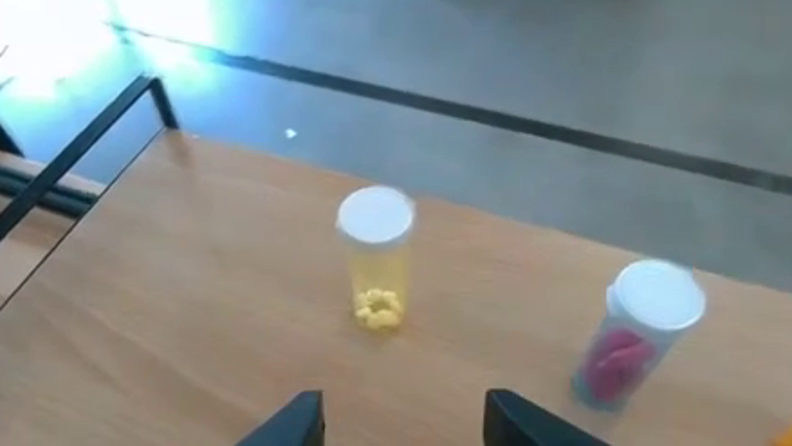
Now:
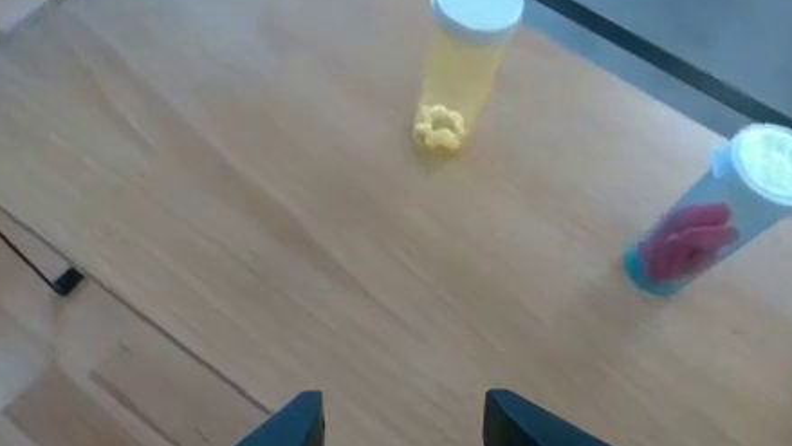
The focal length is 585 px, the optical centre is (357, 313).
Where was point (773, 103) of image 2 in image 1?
[699, 155]
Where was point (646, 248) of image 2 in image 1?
[584, 373]
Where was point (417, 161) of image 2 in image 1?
[365, 343]
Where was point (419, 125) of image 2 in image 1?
[359, 311]
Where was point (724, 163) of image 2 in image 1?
[614, 303]
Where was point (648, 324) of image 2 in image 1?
[609, 441]
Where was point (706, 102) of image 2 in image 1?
[639, 169]
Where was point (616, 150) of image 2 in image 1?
[537, 287]
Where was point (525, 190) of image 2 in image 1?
[467, 344]
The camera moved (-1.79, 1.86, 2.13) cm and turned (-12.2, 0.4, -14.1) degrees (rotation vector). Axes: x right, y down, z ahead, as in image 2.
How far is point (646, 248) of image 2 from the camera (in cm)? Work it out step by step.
In image 1: (584, 373)
Lens distortion: small
Corrected for the turn = (584, 373) rotated by (12.2, -0.4, 14.1) degrees = (571, 302)
Shift in x = 571 - 646 = -75 px
Pixels from centre = 571 - 357 = 214 px
Depth = (focal length * move right - pixels from centre * move ahead) / shift = (585 * (-1.79) - 214 * 2.13) / (-75) = (-1047.15 - 455.82) / (-75) = -1502.97 / (-75) = 20.0 cm
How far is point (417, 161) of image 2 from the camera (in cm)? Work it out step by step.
In image 1: (365, 343)
Lens distortion: small
Corrected for the turn = (365, 343) rotated by (12.2, -0.4, 14.1) degrees = (369, 219)
Shift in y = 219 - 161 = 58 px
Pixels from centre = 219 - 313 = -94 px
Depth = (focal length * move down - pixels from centre * move ahead) / shift = (585 * 1.86 - (-94) * 2.13) / 58 = (1088.1 - (-200.22)) / 58 = 1288.32 / 58 = 22.2 cm
